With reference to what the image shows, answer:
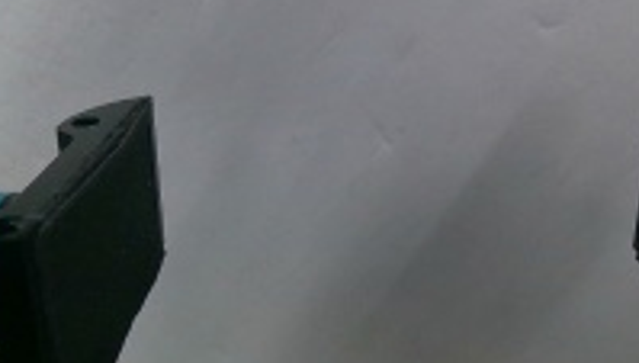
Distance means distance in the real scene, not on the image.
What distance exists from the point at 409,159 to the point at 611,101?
3.9 cm

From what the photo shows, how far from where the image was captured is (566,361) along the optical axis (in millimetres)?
145

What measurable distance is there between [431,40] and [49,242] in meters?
0.080

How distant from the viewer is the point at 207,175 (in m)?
0.143

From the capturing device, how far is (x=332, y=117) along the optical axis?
0.135 metres

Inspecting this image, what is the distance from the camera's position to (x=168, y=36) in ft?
0.442

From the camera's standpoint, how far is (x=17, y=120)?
0.146 meters

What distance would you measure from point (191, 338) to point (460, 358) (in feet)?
0.190

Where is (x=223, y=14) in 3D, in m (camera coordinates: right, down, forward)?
(-0.018, -0.032, 0.132)

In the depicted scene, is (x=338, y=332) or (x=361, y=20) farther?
(x=338, y=332)

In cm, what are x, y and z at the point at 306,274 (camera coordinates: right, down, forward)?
(-0.3, 1.9, 14.7)

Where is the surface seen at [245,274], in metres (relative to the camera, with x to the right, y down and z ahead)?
(-0.015, 0.019, 0.150)

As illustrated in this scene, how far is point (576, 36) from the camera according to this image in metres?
0.123

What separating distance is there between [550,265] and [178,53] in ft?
0.276

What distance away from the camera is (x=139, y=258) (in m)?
0.097

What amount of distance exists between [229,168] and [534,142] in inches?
2.36

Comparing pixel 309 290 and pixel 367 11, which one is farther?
pixel 309 290

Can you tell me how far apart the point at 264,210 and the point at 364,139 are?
0.084 ft

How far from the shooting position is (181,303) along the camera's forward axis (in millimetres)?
154

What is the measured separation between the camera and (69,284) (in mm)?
74
